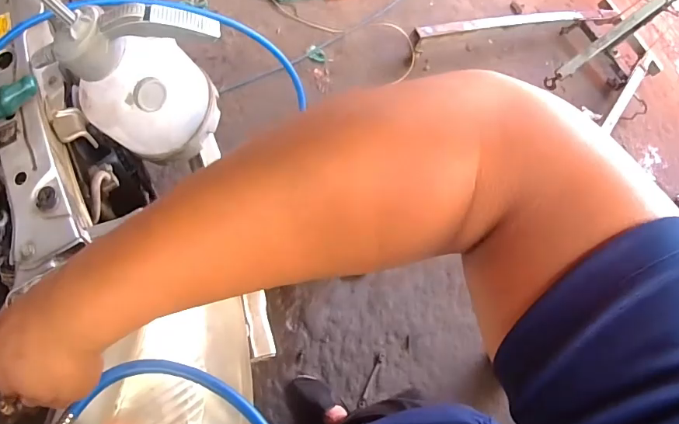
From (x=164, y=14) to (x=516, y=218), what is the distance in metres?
0.438

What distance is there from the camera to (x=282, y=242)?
0.211 meters

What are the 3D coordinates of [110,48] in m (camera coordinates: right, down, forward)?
(-0.263, -0.181, 0.471)

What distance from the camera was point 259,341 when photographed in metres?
0.616

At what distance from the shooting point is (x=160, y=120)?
595 millimetres

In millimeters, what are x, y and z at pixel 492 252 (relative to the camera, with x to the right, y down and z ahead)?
(65, 17, 197)

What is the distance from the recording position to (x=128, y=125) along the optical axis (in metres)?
0.557

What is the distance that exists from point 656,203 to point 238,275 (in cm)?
19.5

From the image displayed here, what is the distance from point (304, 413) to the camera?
1.401m

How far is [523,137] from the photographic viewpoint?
186mm

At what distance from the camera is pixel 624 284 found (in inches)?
5.92

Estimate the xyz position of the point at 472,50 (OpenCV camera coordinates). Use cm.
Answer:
(63.0, -80.1, 218.3)

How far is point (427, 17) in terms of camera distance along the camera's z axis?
2.170 m

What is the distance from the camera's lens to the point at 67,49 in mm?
436
